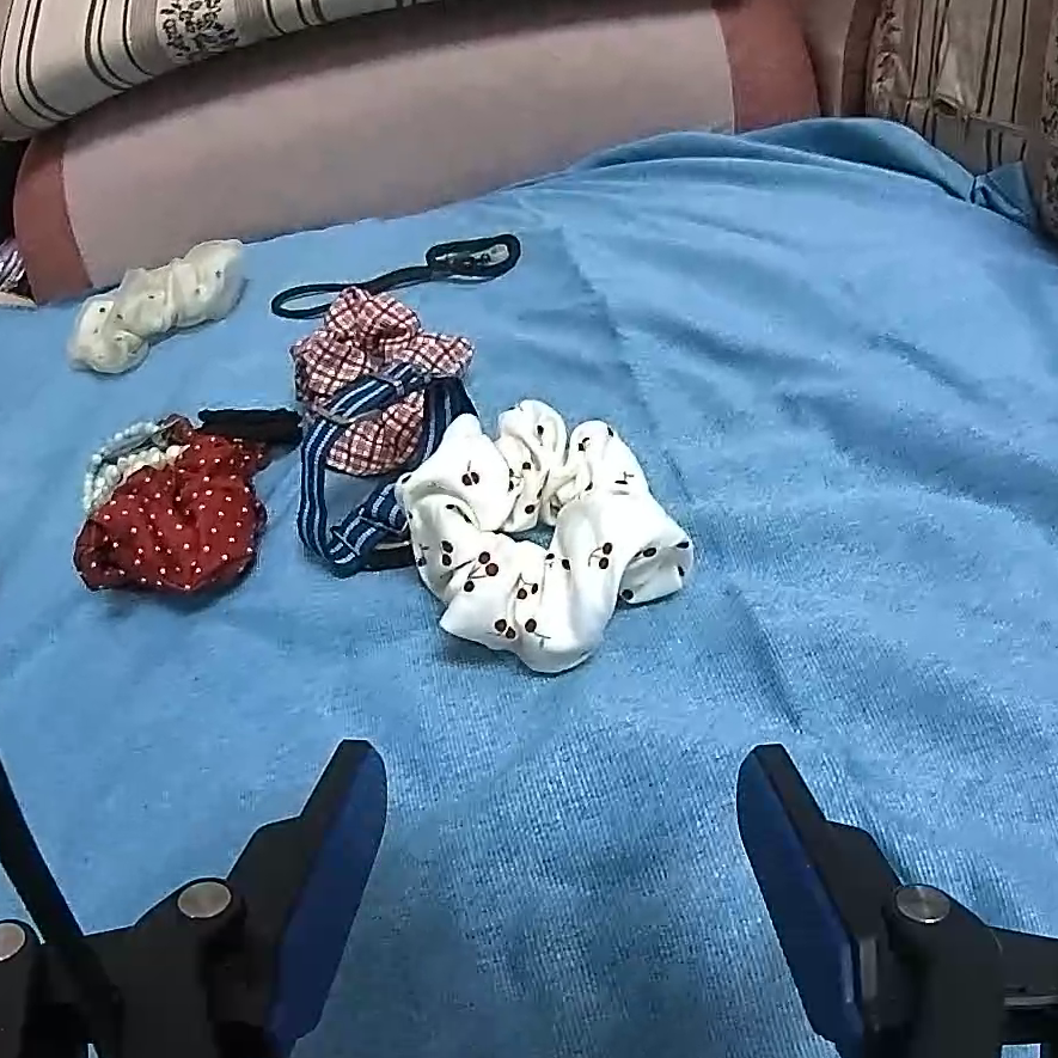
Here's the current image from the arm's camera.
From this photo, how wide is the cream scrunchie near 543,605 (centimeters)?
Somewhere near 7.6 cm.
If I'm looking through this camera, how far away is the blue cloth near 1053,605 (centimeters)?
It's about 19.5 cm away.
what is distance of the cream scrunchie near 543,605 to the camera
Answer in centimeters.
Looks like 19.9 cm.
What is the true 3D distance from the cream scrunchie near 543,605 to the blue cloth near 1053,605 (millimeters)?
My estimate is 161 mm.
